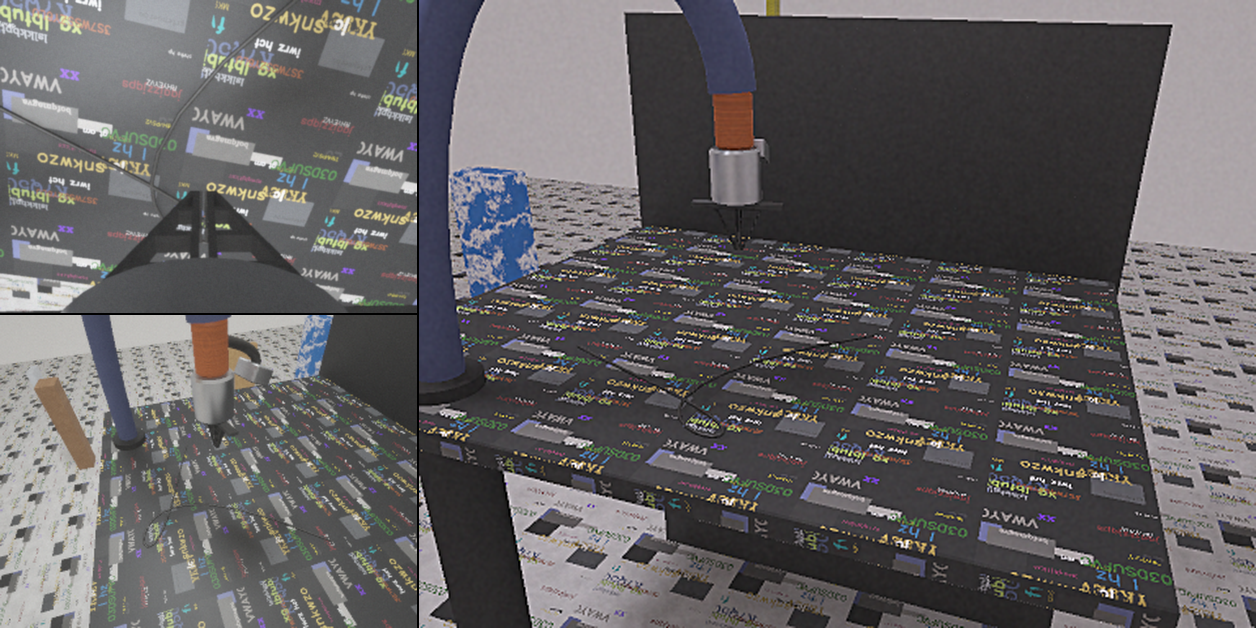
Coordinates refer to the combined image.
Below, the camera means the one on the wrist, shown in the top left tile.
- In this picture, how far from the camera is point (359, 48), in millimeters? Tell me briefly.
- From the lens, point (359, 48) is about 244 mm away.
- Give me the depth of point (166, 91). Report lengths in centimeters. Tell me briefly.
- From where the picture was taken, point (166, 91) is about 25.3 cm away.
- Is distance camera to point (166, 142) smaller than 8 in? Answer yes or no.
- No.
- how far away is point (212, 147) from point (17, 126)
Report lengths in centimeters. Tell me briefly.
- From point (17, 126) to point (212, 147) it is 18.0 cm.
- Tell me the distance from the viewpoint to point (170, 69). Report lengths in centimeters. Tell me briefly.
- In camera coordinates, point (170, 69) has a depth of 24.6 cm.
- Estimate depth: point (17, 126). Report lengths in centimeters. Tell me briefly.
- Point (17, 126) lies at roughly 26.1 cm from the camera.
